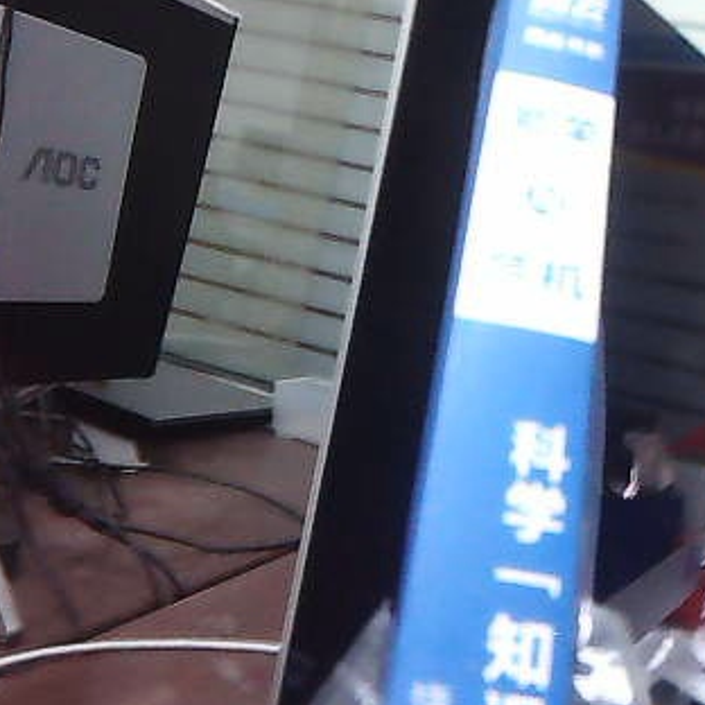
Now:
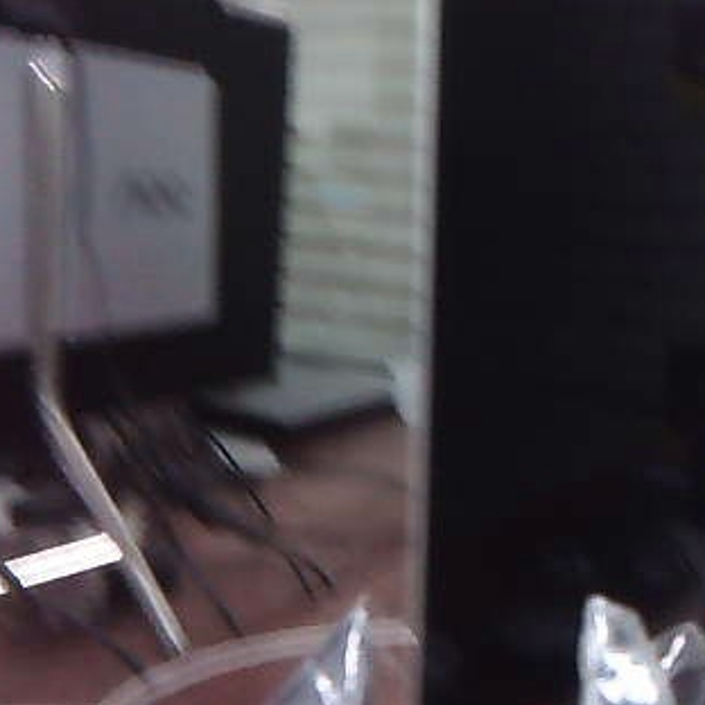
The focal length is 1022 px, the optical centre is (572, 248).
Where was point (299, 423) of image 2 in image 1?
[168, 423]
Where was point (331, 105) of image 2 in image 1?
[248, 107]
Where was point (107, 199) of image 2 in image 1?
[16, 166]
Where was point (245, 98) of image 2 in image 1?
[176, 87]
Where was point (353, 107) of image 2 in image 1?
[280, 114]
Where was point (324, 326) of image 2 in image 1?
[212, 329]
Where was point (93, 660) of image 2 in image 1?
out of view
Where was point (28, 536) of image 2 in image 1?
out of view
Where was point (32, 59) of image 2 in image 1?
out of view
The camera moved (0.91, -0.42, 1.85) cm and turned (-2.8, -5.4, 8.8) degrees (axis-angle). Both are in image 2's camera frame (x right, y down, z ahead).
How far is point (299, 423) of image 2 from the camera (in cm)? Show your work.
Match in image 1: (168, 423)
Lens distortion: small
With the camera's turn undone = (168, 423) rotated by (2.8, 5.4, -8.8) degrees = (304, 418)
Shift in x = 304 - 299 = 5 px, too small to triangulate
Depth by eye ~ 143.0 cm
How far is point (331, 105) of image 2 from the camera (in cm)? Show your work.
Match in image 1: (248, 107)
Lens distortion: small
With the camera's turn undone = (248, 107) rotated by (2.8, 5.4, -8.8) degrees = (328, 103)
Shift in x = 328 - 331 = -3 px, too small to triangulate
Depth by eye ~ 168.9 cm
